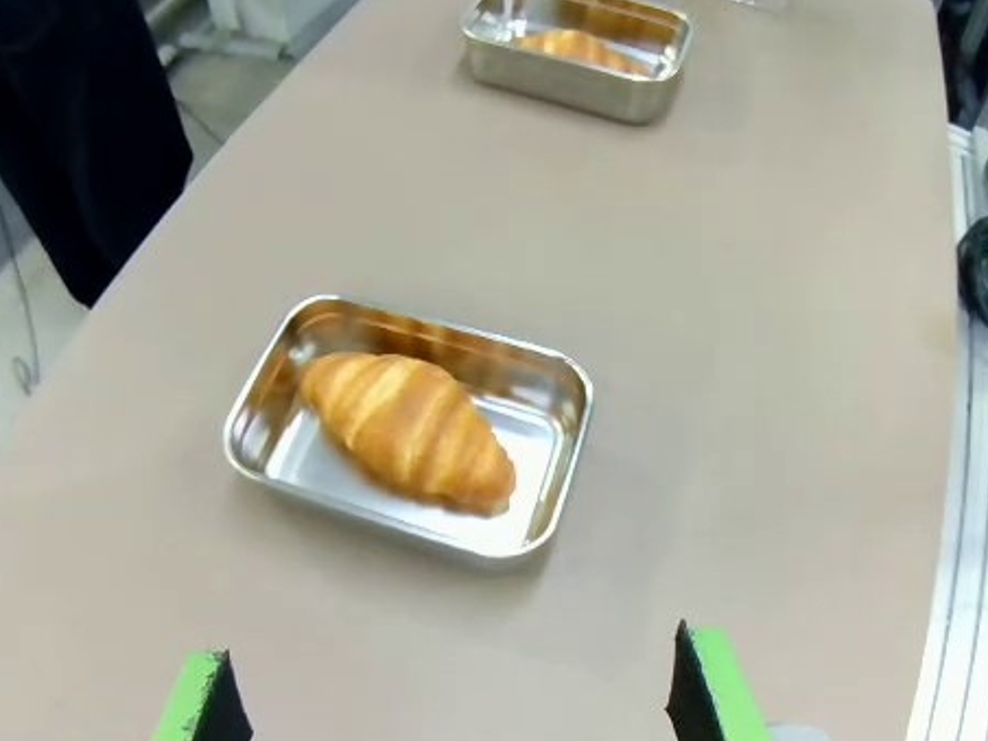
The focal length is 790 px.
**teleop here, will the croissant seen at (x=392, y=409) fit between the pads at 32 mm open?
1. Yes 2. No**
2

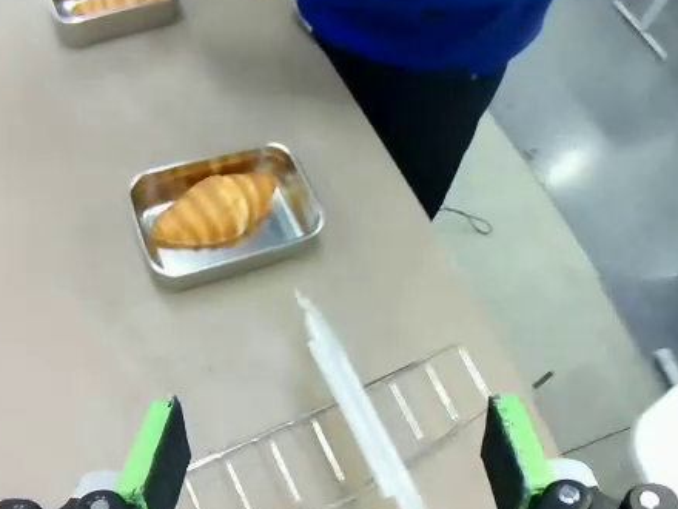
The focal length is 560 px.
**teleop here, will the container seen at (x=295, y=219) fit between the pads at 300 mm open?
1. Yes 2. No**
1

